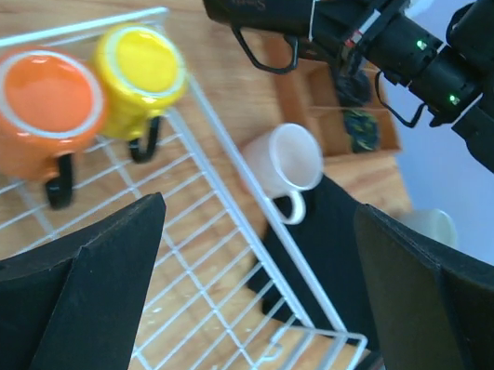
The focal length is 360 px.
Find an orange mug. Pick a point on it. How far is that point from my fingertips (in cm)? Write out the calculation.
Where the fingertips would meet: at (257, 205), depth ≈ 14.9 cm
Orange mug: at (42, 112), depth ≈ 25.4 cm
Forward = object depth - fingertip depth = 25.4 - 14.9 = 10.5 cm
Right of the fingertips ≈ -15.2 cm
Down from the fingertips ≈ -5.2 cm
Straight-line distance = √(forward² + right² + down²) = √(10.5² + (-15.2)² + (-5.2)²) = 19.2 cm
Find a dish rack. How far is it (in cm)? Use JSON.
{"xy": [205, 329], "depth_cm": 42.0}
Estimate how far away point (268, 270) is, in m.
0.443
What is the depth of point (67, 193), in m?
0.278
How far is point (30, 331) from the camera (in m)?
0.065
